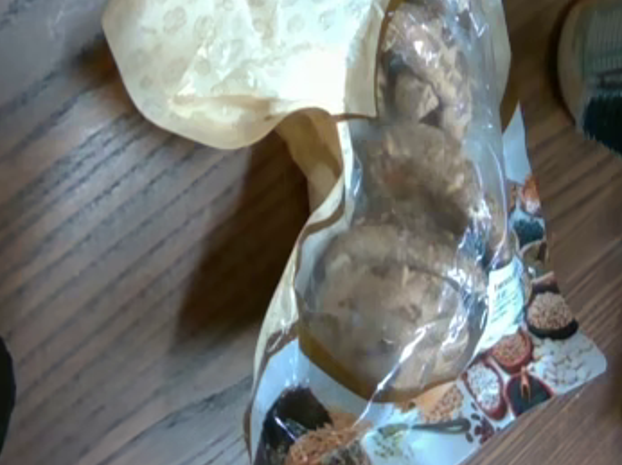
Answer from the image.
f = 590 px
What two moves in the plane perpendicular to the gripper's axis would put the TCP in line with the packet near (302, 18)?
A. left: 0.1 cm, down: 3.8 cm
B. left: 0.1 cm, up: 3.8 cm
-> B
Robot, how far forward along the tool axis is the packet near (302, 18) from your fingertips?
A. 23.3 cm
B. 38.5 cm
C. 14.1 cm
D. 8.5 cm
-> D
